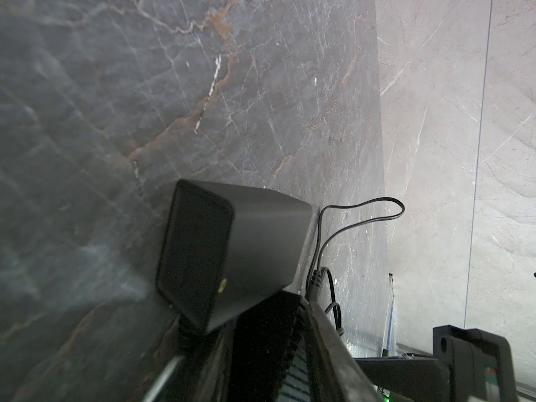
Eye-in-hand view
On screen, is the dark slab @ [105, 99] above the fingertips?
yes

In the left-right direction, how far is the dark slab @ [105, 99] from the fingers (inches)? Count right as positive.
-1.7

